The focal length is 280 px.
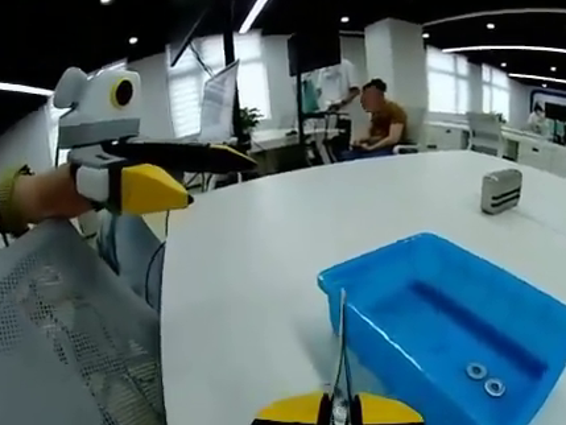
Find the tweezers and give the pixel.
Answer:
[341,342]

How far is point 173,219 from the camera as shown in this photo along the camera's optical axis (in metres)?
0.567

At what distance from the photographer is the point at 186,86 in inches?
147.21

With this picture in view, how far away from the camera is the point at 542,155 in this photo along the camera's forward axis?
61.82 inches

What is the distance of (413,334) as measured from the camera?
0.182 metres

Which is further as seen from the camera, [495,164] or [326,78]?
[326,78]

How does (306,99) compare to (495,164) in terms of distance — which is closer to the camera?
(495,164)

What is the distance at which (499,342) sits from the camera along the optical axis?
0.475 ft

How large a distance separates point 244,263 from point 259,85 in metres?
4.283

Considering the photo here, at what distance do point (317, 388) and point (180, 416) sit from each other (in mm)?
102

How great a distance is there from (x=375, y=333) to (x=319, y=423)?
0.084 metres

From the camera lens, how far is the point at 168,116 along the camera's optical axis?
3.790 metres

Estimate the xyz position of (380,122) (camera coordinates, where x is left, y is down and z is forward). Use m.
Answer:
(-0.744, -0.748, 2.061)

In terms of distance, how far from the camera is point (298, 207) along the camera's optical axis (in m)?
0.497

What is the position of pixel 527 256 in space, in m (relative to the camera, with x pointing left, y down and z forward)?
(-0.297, 0.043, 0.243)

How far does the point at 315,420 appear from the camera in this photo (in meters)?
0.068

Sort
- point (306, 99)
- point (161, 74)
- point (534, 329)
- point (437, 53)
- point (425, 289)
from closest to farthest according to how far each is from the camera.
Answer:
point (534, 329) → point (425, 289) → point (306, 99) → point (161, 74) → point (437, 53)

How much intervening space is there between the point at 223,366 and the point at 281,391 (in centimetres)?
5.4
